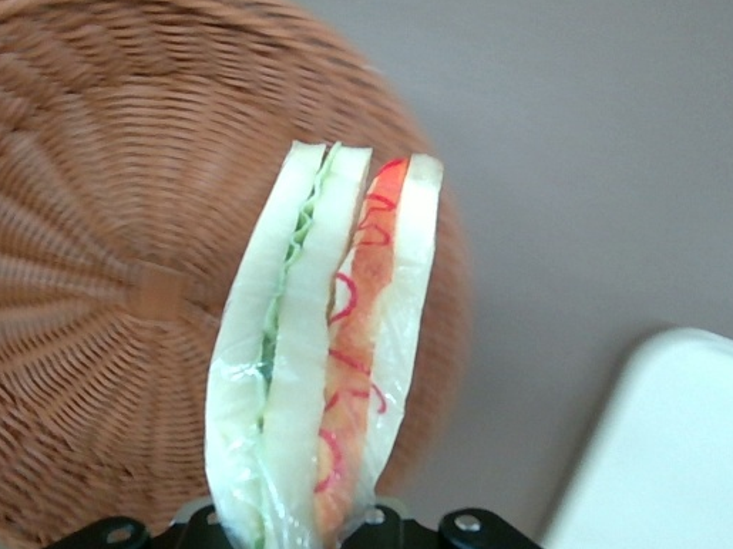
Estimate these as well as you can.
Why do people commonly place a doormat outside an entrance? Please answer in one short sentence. It allows visitors to wipe dirt from their shoes before entering.
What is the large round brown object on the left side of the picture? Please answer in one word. Basket
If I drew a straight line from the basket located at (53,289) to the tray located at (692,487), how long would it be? 0.377 m
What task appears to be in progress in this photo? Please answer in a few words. Picking up or placing a sandwich
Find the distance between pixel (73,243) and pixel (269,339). 0.209 m
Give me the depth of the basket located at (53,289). 0.284 m
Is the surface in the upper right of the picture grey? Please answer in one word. Yes
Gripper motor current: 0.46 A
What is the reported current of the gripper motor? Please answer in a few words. 0.46 A
